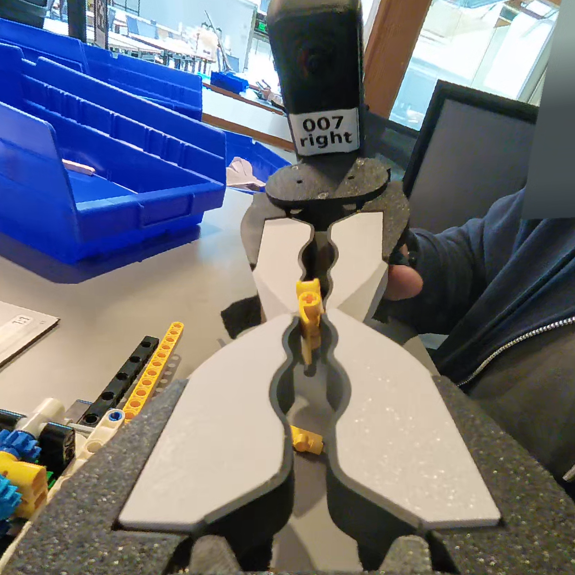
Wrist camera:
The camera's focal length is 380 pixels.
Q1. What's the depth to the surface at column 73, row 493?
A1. Roughly 6.6 centimeters

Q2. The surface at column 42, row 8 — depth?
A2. Roughly 203.0 centimeters

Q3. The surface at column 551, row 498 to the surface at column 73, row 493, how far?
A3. Roughly 8.4 centimeters

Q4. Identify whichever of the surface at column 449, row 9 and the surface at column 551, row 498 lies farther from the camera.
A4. The surface at column 449, row 9

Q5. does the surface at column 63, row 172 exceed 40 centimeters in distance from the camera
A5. No

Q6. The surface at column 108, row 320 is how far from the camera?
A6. Roughly 27.5 centimeters

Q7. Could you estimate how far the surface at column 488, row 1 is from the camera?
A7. Roughly 441.6 centimeters

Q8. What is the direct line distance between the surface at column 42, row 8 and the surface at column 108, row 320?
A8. Roughly 235.8 centimeters

